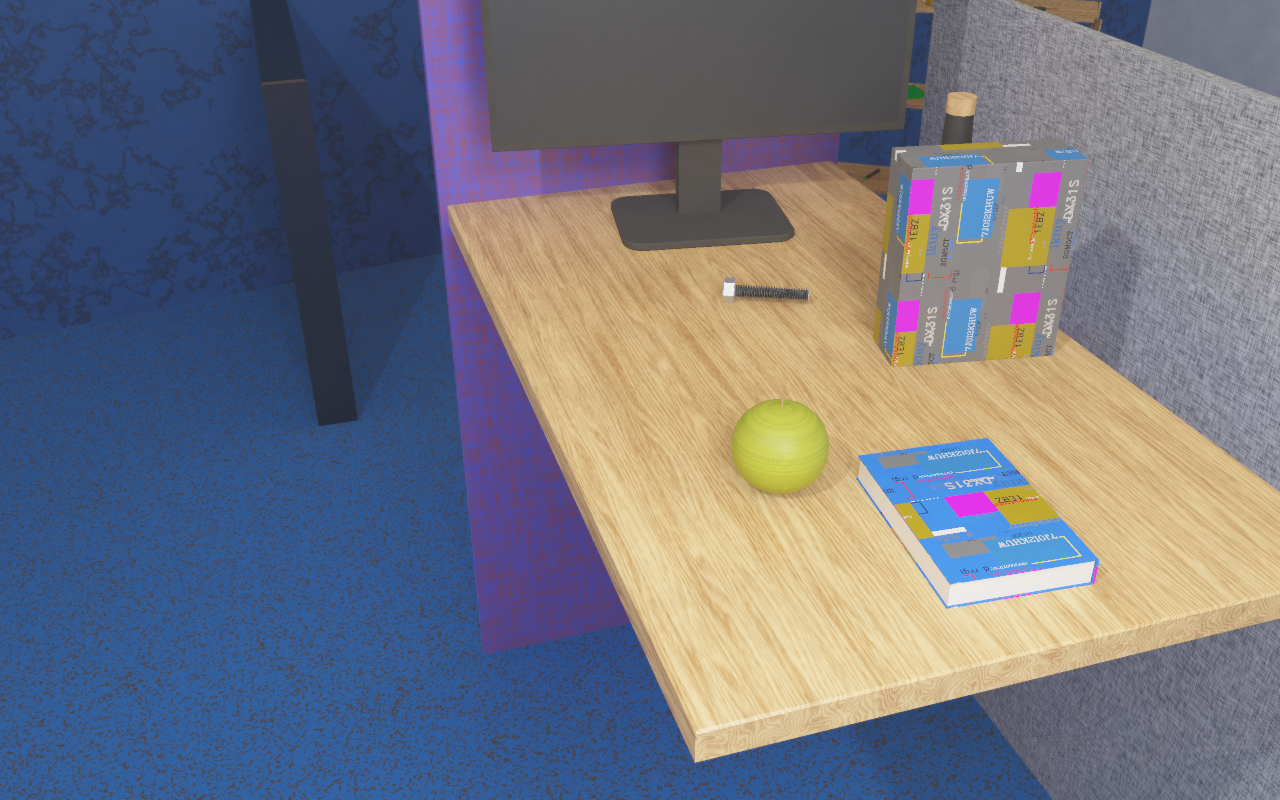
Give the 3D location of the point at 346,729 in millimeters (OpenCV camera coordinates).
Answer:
(-461, 518, 1881)

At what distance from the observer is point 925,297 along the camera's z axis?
3.885 ft

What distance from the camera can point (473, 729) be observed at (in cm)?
187.9

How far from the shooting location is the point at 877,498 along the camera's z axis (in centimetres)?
100.7

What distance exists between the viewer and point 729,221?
1.54m

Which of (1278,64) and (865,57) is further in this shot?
(1278,64)

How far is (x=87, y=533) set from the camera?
7.654 ft

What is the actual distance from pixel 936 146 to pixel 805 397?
0.28m

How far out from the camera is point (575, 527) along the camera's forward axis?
1953 mm

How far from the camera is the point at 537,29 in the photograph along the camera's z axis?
1.41m

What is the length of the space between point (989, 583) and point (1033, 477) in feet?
0.60

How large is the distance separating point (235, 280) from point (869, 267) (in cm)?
229.0

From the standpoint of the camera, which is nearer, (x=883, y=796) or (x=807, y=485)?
(x=807, y=485)

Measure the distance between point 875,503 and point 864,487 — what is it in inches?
0.96

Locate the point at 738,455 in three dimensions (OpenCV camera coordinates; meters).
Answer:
(0.083, 0.047, 1.005)

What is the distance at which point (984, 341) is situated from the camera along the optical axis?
1.22 m

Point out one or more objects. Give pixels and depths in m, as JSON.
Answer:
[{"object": "bolt", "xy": [760, 292], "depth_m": 1.342}, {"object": "book", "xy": [974, 523], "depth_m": 0.948}]

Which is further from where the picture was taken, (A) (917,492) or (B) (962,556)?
(A) (917,492)
